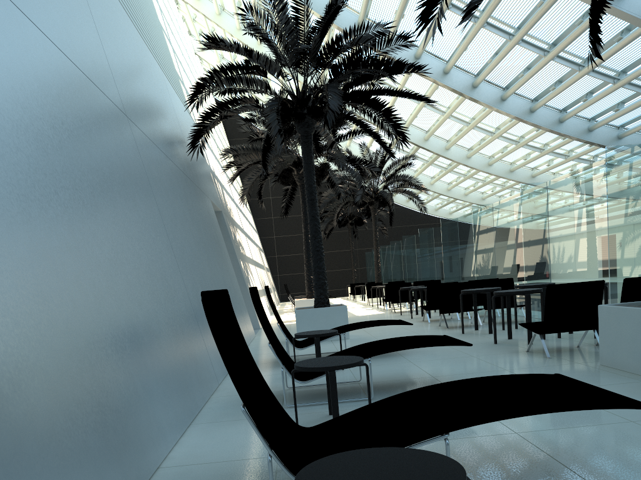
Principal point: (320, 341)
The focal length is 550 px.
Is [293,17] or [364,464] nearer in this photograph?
[364,464]

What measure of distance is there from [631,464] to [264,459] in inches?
86.4

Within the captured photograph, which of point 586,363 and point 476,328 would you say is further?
point 476,328

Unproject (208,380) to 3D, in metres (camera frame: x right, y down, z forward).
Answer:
(-1.25, 0.44, 6.10)

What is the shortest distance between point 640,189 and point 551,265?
9.74 feet

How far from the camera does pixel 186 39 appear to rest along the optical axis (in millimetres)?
23506

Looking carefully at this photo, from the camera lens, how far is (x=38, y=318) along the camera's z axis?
2.67 m

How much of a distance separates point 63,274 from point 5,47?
1504mm

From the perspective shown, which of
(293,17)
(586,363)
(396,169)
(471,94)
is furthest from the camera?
(396,169)

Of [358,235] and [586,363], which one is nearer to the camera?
[586,363]

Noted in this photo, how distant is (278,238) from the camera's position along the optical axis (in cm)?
3500

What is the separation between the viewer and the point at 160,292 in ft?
17.1

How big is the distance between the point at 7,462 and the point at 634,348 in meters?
5.28

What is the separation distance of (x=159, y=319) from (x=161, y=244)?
1.38m

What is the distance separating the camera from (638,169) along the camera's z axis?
24.7 feet

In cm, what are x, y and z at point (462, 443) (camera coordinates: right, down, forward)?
(94, 68, 363)

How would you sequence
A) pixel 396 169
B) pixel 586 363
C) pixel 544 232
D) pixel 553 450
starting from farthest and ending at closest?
1. pixel 396 169
2. pixel 544 232
3. pixel 586 363
4. pixel 553 450

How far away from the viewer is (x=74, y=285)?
323 cm

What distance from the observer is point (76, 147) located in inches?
160

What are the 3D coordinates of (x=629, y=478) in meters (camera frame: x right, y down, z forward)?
(1.60, 0.71, 2.83)

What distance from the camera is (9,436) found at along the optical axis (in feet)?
6.99

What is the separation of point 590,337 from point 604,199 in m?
2.26

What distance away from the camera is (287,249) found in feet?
115
